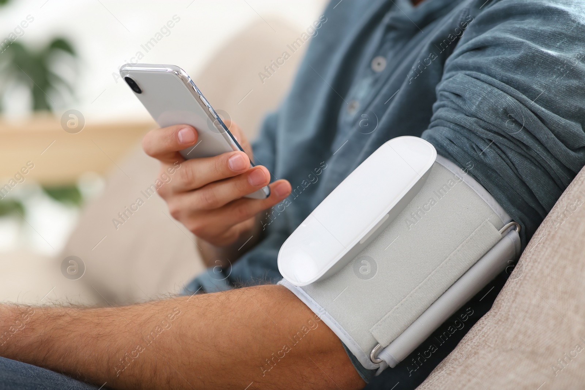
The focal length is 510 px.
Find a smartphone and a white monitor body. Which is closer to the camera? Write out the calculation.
Smartphone: pixel (182, 109), depth ≈ 38.6 cm
White monitor body: pixel (356, 211), depth ≈ 32.0 cm
Depths: 32.0 < 38.6
Closer to the camera: white monitor body
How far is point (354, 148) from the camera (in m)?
0.472
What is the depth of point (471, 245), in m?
0.321
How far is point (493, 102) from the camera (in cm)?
31.9
